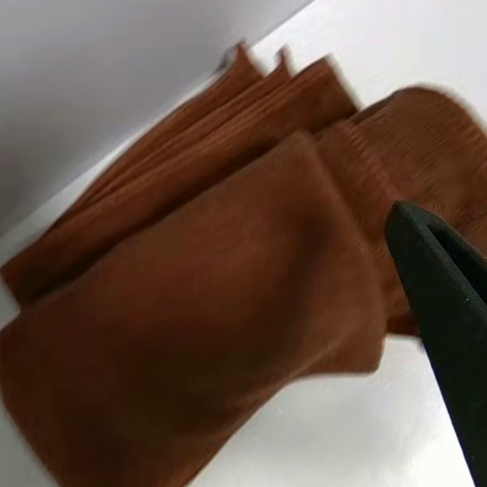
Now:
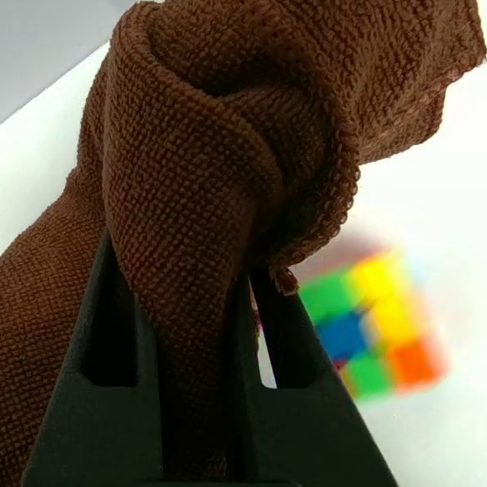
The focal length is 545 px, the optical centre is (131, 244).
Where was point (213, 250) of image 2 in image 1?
moved
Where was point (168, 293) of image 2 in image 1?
moved
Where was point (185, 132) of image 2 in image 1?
moved
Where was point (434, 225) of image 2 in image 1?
out of view
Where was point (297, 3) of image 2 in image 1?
moved
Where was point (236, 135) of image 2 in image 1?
moved
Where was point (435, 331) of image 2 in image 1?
out of view
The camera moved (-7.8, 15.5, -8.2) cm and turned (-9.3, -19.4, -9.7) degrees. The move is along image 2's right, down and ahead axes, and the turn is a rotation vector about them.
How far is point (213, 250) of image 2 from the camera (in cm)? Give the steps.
In image 1: it moved, so can't triangulate
Estimated depth ≈ 9.9 cm
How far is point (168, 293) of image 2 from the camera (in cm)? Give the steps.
In image 1: it moved, so can't triangulate
Estimated depth ≈ 9.9 cm
